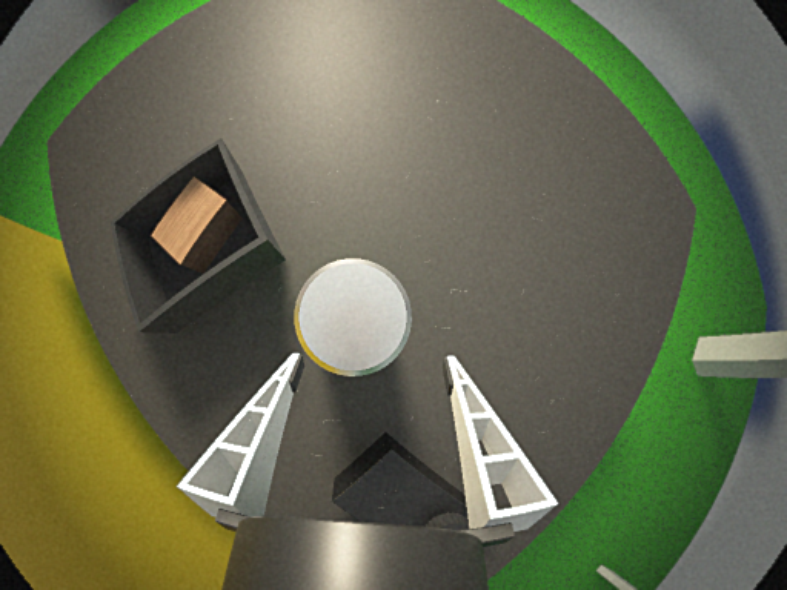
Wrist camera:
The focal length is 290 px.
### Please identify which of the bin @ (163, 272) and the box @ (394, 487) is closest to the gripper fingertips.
the box

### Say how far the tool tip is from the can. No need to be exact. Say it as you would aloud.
thirty-three millimetres

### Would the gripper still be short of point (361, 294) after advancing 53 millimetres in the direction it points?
no

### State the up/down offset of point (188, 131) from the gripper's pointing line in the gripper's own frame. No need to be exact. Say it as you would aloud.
one hundred seventy-one millimetres up

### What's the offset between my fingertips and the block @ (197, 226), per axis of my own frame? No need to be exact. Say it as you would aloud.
one hundred seventy-one millimetres to the left, fifty-seven millimetres up and one hundred eight millimetres forward

